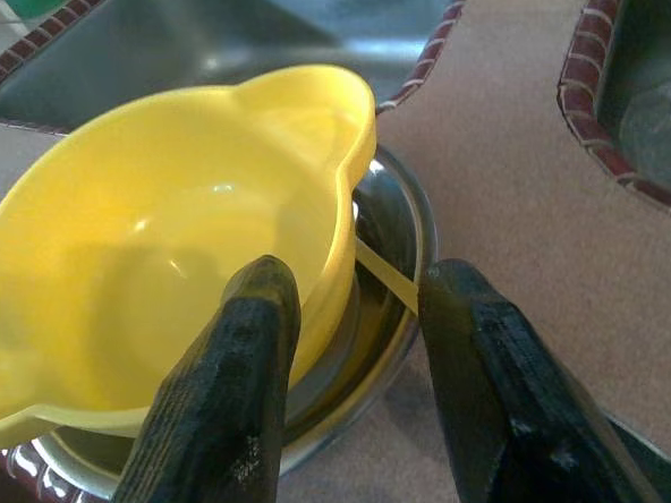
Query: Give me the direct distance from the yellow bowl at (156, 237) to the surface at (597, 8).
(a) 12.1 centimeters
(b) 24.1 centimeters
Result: (b) 24.1 centimeters
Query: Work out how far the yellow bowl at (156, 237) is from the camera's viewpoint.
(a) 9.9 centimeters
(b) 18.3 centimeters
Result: (b) 18.3 centimeters
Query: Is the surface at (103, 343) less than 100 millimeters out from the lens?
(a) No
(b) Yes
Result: (a) No
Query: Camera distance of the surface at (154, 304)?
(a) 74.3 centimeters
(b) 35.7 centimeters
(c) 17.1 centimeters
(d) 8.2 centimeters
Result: (c) 17.1 centimeters
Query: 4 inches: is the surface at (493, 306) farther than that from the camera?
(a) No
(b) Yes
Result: (a) No
